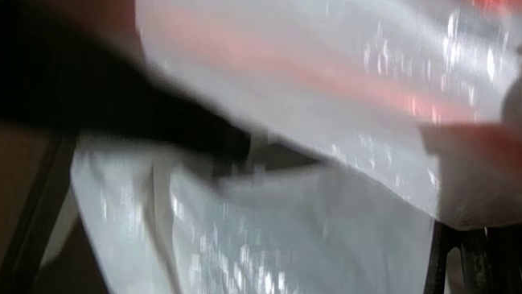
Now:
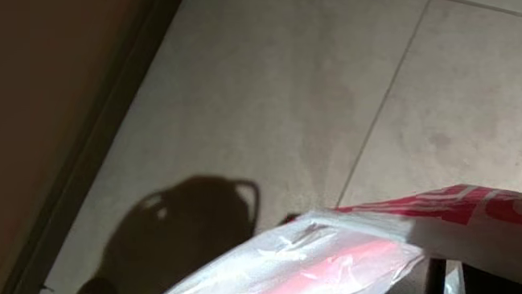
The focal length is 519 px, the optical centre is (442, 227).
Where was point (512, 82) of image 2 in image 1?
out of view
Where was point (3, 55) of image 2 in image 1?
out of view
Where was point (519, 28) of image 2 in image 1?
out of view
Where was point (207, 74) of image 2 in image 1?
out of view
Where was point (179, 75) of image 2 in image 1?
out of view
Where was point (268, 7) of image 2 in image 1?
out of view
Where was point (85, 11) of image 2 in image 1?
out of view
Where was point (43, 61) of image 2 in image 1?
out of view
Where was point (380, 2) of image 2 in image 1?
out of view
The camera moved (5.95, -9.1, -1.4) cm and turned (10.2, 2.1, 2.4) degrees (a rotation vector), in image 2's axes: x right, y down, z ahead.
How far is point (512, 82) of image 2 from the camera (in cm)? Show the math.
In image 1: out of view, so can't triangulate
Depth ≈ 47.0 cm
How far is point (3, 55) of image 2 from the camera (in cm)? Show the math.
In image 1: out of view, so can't triangulate
Depth ≈ 48.2 cm
